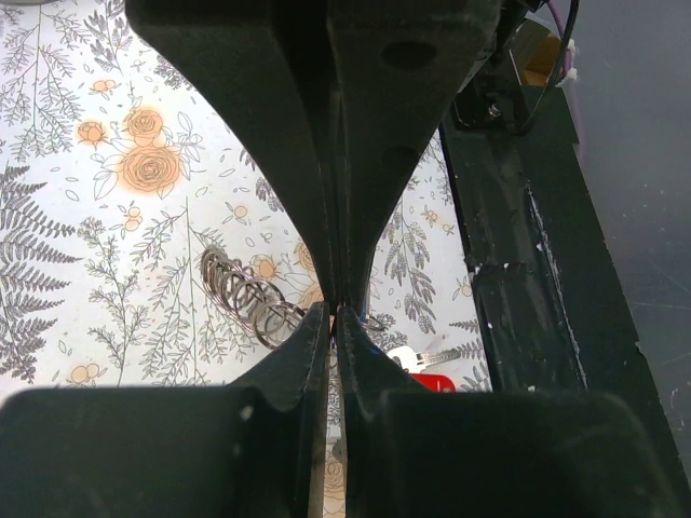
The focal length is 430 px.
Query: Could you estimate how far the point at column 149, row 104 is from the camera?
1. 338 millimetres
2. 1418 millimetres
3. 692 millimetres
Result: 1
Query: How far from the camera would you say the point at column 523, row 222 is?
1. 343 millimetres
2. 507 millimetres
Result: 1
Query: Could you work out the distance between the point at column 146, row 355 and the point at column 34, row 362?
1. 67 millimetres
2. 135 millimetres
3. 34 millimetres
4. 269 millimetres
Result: 1
